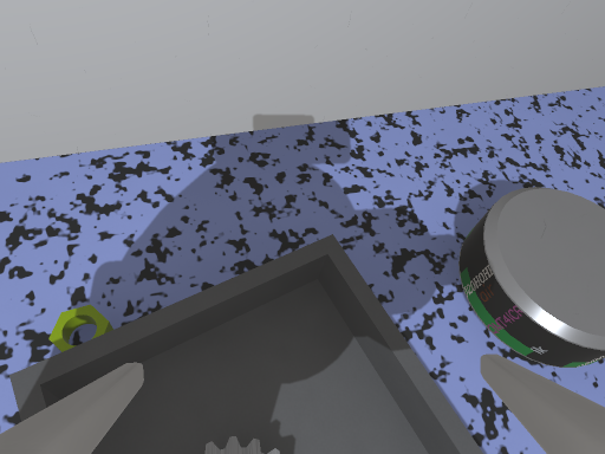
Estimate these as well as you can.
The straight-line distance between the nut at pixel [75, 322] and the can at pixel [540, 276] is 19.8 cm.
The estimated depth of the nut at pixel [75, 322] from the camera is 18.3 cm.
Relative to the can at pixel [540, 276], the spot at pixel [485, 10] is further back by 47.6 cm.
